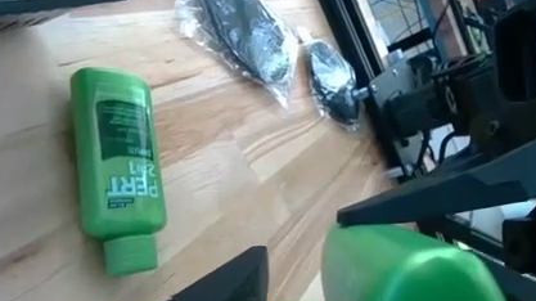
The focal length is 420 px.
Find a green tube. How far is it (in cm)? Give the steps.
Position in the image: (117, 151)
Endpoints: (111, 70), (128, 274)
Apparent size = √((128 − 111)² + (274 − 70)²) = 205 px
Real size ≈ 10.0 cm
Depth = focal length × real size ÷ apparent size = 420 × 10.0 ÷ 205 = 20.5 cm
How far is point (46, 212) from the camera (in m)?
0.185
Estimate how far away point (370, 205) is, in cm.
12.2
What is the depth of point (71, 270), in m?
0.188
